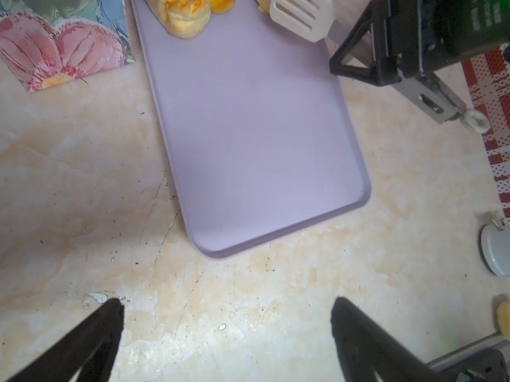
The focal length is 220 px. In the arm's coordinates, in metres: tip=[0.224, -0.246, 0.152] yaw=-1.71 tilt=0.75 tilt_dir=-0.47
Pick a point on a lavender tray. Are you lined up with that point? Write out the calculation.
Lavender tray: at (247, 149)
Spot straight below the gripper: (185, 273)
Error right in the image: about 0.071 m
Error up in the image: about 0.136 m
Image right, in the arm's axes = (cos(yaw), sin(yaw)) = (cos(-1.71), sin(-1.71)) = (-0.139, -0.990)
Image up, in the arm's axes = (-sin(yaw), cos(yaw)) = (0.990, -0.139)
Move = error right * image right + error up * image up = 0.071 * (-0.139, -0.990) + 0.136 * (0.990, -0.139) = (0.125, -0.089) m
Goal = tip + move = (0.224, -0.246) + (0.125, -0.089) = (0.349, -0.335) m
Distance to move = sqrt(0.125^2 + (-0.089)^2) = 0.153 m
Lined up (within 0.02 m)? 0.153 >= 0.02, so no
